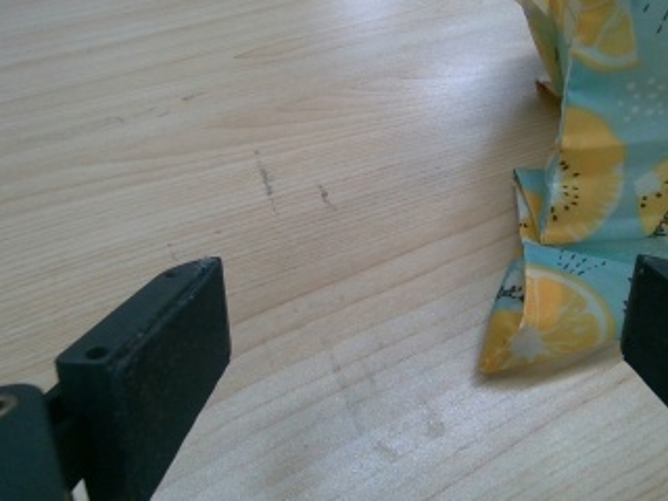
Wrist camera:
<question>Which one is deeper in the image, the surface at column 86, row 57 or the surface at column 522, row 128?</question>
<answer>The surface at column 86, row 57</answer>
<question>Camera-wise, the surface at column 420, row 113 or the surface at column 387, row 197, which is closer?</question>
<answer>The surface at column 387, row 197</answer>
<question>the depth at the surface at column 418, row 132? (Unit: centimeters) No need to be exact.</question>
<answer>21 cm</answer>
<question>Which is nearer to us in this shot, the surface at column 84, row 330 or the surface at column 65, row 420?</question>
<answer>The surface at column 65, row 420</answer>
<question>How far do you reckon the surface at column 86, row 57 is from the surface at column 387, row 197? (Unit: centimeters) No need to be exact.</question>
<answer>20 cm</answer>
<question>Roughly how far is the surface at column 65, row 420 from the surface at column 522, row 128 in the actual scene? (Unit: centimeters) No need to be exact.</question>
<answer>21 cm</answer>
